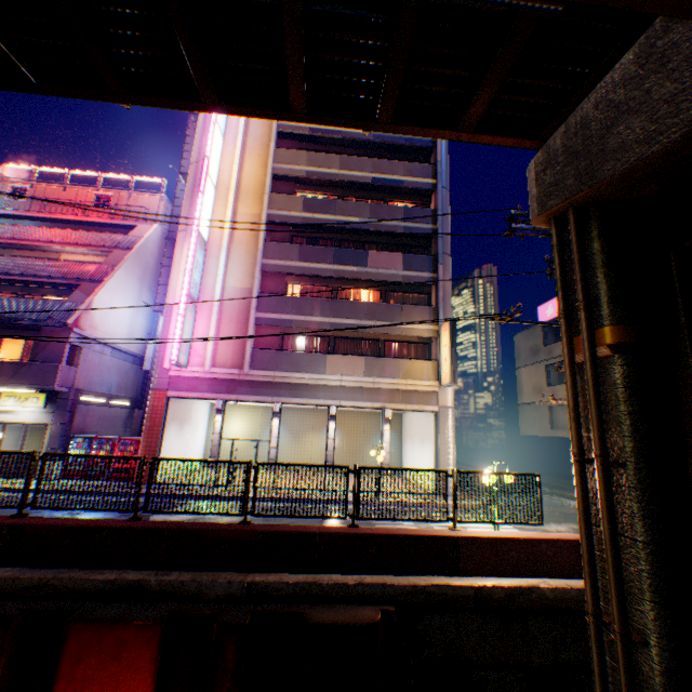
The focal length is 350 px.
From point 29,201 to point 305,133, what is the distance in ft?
70.8

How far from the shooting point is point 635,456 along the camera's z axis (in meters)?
5.61

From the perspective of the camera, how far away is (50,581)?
6.25 metres

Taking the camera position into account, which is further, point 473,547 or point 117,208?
point 117,208

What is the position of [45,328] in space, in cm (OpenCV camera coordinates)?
(-1476, -88, 1702)

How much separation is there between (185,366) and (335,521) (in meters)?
10.4

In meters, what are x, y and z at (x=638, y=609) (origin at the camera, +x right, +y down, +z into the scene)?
(4.49, 4.04, 5.31)

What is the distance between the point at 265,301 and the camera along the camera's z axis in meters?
18.9

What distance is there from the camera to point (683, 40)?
4.55 m

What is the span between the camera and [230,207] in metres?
19.8

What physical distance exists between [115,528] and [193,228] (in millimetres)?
14988

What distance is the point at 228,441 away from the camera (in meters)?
24.3

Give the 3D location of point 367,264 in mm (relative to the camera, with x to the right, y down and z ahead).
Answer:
(1211, -4689, 19875)

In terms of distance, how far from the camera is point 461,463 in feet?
122

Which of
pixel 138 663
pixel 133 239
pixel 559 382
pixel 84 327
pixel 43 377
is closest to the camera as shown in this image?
pixel 138 663

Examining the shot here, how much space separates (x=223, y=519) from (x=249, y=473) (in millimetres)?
5840

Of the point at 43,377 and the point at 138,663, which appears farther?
the point at 43,377

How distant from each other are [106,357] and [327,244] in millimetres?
14571

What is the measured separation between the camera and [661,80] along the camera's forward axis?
4.83m

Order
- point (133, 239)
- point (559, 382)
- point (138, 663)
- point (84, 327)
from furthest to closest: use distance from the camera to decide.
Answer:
point (559, 382) > point (133, 239) > point (84, 327) > point (138, 663)

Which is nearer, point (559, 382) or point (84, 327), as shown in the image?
point (84, 327)

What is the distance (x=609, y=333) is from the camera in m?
6.09

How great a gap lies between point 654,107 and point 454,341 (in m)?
12.9
